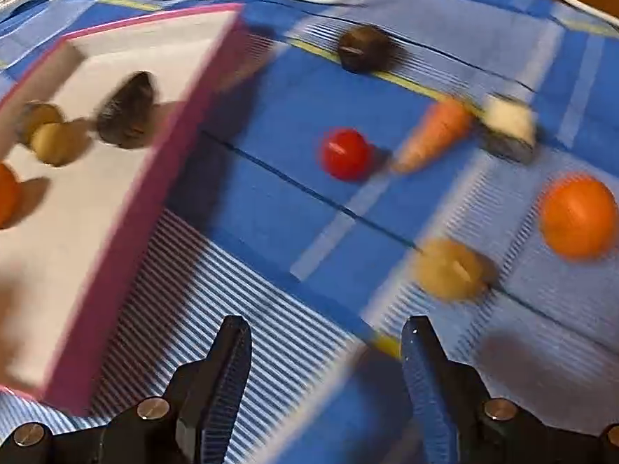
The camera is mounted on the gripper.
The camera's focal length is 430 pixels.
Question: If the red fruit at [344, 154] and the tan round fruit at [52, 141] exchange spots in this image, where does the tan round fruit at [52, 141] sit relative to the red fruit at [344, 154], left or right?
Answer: right

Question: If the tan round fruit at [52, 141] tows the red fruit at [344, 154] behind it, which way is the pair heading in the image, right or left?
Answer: left

